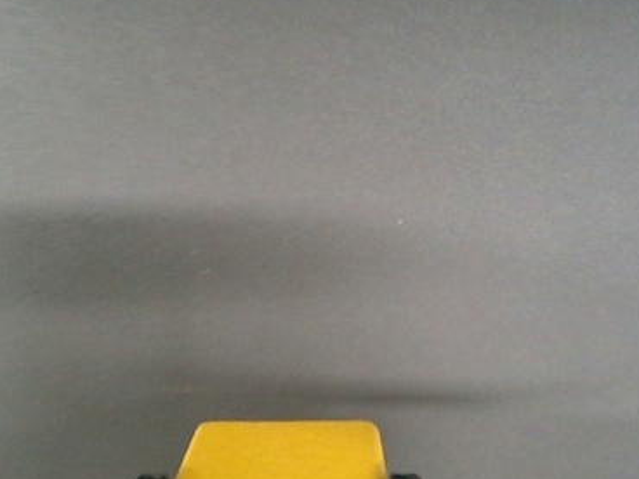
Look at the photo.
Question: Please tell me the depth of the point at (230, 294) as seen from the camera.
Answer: Approx. 21 cm

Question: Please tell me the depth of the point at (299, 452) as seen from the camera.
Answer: Approx. 15 cm

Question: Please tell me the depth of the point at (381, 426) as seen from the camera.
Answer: Approx. 22 cm

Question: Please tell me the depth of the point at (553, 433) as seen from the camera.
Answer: Approx. 22 cm

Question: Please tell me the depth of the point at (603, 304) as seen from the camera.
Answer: Approx. 21 cm

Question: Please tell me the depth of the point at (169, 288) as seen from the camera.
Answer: Approx. 21 cm

